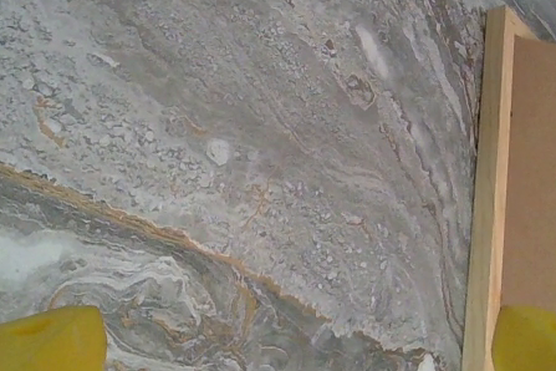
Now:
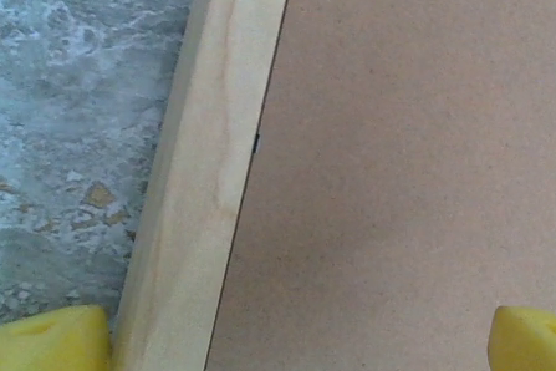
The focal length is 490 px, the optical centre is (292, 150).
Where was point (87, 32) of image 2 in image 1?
out of view
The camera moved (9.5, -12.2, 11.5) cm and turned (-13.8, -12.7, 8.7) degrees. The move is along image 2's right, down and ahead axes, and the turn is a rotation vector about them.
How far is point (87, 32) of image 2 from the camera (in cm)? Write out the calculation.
In image 1: out of view, so can't triangulate
Estimated depth ≈ 9.5 cm
